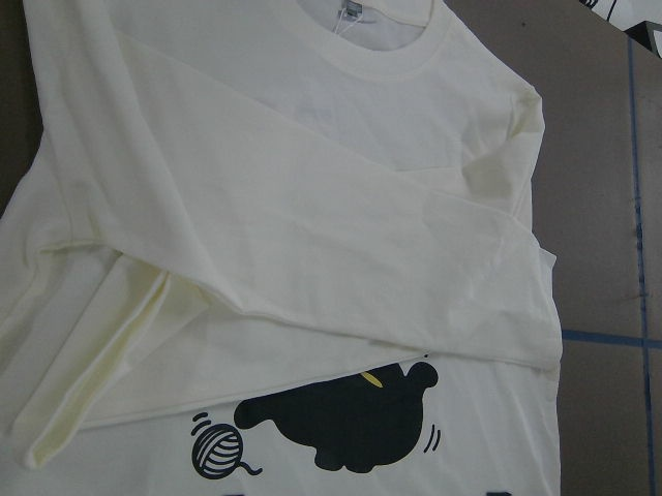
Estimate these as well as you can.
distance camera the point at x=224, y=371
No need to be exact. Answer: around 0.29 metres
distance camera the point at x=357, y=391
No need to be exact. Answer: around 0.34 metres
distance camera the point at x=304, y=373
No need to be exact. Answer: around 0.32 metres
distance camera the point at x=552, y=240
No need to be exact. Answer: around 0.49 metres
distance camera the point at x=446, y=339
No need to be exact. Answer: around 0.39 metres
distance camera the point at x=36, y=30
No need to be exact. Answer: around 0.27 metres
